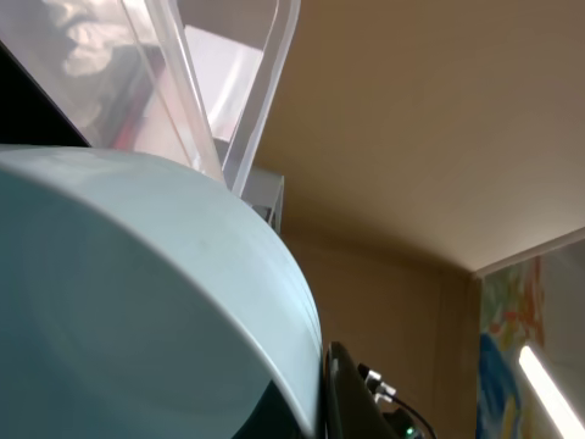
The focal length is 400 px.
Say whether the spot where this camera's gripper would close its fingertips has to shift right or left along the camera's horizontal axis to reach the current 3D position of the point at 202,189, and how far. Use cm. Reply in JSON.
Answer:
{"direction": "left", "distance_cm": 2.7}

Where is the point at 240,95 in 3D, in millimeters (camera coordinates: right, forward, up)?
(-35, 276, 85)

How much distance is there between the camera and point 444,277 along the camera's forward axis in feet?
3.988

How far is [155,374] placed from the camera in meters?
0.138

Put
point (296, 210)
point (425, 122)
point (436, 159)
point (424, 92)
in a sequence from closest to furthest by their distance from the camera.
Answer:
point (424, 92)
point (425, 122)
point (436, 159)
point (296, 210)

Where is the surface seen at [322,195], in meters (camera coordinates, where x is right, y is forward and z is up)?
(0.073, 0.942, 0.056)

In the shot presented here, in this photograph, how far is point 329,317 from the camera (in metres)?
1.198

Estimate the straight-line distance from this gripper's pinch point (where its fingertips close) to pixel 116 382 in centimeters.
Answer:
8.2

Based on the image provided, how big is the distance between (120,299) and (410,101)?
56.5 cm

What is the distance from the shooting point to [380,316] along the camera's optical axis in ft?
3.910

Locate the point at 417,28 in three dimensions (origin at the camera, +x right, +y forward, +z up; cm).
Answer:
(15.4, 47.6, 23.5)

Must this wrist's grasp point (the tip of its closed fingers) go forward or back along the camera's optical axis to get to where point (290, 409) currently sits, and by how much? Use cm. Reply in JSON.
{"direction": "back", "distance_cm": 3.4}

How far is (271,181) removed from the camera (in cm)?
62.4

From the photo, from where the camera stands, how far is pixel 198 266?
0.219 feet

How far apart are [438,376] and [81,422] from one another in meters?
1.187

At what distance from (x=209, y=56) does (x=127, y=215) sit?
24.9 cm

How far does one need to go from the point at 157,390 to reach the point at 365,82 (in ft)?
1.780

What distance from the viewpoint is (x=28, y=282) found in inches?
4.68

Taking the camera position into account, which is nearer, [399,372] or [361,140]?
[361,140]

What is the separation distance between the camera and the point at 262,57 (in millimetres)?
285

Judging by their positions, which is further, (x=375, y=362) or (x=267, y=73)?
(x=375, y=362)

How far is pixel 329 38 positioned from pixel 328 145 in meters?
0.253

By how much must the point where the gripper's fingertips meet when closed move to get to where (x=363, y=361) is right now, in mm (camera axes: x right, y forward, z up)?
(205, 1057, -385)

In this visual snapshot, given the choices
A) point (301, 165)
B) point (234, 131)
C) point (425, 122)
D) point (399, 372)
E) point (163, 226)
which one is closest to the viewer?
point (163, 226)

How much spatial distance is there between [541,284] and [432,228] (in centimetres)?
102.8

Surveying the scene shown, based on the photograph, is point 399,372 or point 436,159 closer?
point 436,159

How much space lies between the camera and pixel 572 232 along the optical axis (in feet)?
2.736
